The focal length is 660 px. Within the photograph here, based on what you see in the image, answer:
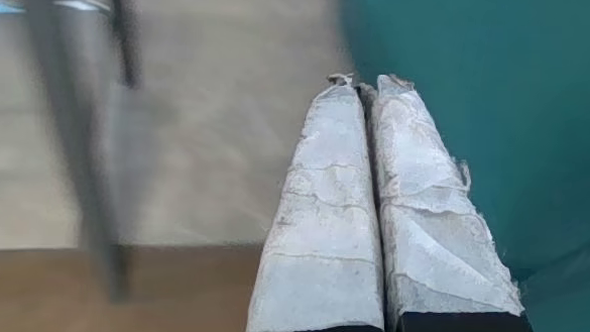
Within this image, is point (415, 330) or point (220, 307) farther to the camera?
point (220, 307)

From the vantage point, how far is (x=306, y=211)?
0.097 metres

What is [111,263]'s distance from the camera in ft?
2.754

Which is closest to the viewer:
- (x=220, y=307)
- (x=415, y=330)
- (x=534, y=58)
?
(x=415, y=330)

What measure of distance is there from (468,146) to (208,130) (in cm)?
84.1

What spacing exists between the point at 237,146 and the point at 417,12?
748 millimetres

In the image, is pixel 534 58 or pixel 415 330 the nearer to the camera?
pixel 415 330

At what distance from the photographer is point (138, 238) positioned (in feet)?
3.225

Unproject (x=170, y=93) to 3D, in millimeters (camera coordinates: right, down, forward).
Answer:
(-222, -131, 1174)

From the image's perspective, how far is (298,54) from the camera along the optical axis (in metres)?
1.269

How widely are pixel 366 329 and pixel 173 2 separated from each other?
52.21 inches

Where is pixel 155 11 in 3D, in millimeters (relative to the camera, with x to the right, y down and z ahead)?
(-279, -311, 1306)

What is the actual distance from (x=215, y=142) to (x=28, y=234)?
1.070ft

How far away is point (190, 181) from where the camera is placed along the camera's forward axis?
1058 millimetres

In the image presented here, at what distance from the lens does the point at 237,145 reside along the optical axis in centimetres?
111.3

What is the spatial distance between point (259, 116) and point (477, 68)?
823mm

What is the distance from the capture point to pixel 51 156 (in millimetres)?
1056

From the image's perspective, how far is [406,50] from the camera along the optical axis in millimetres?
366

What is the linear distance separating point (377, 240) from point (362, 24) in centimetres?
33.5

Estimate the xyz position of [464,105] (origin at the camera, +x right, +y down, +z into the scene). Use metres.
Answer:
(0.089, -0.032, 0.338)

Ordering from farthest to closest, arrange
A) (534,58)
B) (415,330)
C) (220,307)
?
(220,307) > (534,58) > (415,330)

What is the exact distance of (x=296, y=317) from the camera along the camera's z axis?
0.262ft
